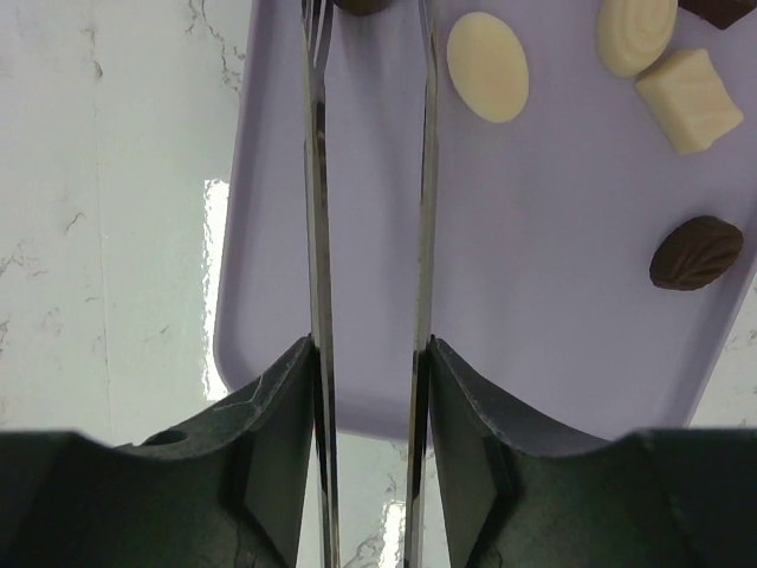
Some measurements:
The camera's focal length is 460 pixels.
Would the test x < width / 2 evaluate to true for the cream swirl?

no

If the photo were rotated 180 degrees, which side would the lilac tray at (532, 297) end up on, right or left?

left

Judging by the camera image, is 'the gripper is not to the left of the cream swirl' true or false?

false

